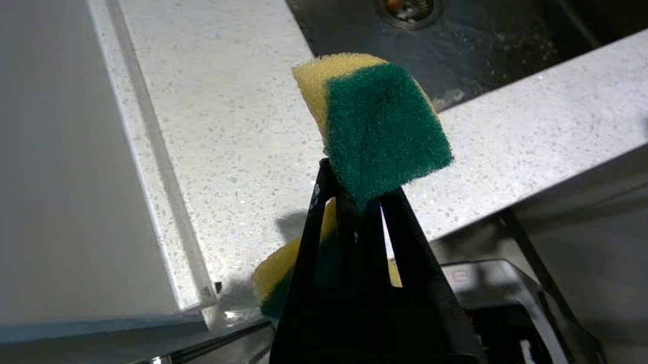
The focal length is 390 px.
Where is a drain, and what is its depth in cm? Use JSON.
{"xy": [408, 1], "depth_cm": 66.1}
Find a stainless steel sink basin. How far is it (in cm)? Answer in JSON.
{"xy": [478, 22], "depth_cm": 64.8}
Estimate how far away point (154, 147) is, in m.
0.306
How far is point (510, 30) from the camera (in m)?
0.642
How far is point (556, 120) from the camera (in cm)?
35.6
